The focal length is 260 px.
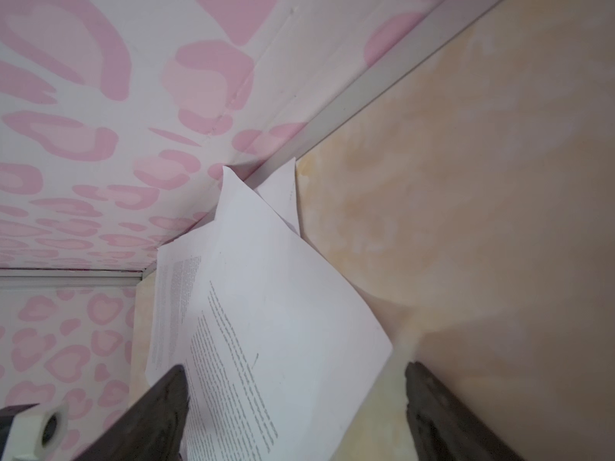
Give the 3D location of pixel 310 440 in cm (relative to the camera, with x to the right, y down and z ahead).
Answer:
(0.1, 10.3, 13.5)

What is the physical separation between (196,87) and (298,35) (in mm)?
68

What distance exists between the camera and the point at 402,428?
0.10 metres

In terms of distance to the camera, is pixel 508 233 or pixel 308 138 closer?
pixel 508 233

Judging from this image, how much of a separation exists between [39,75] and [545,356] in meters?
0.25

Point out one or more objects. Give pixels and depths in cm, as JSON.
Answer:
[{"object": "back wall", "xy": [88, 119], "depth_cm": 17.1}]

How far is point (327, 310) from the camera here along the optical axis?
0.14 metres

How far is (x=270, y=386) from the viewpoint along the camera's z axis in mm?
166

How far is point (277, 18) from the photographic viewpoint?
0.409ft

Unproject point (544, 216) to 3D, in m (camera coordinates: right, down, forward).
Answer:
(0.068, -0.004, 0.077)

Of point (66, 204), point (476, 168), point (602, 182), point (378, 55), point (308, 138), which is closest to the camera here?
point (602, 182)

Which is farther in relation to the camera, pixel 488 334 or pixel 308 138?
pixel 308 138

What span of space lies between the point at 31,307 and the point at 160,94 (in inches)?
26.27

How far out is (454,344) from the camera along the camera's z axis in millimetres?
91

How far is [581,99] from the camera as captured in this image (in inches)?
2.92

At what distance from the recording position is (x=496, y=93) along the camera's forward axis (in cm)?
8.9

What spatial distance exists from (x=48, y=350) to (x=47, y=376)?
4.9 centimetres

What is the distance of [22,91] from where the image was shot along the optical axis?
0.14m
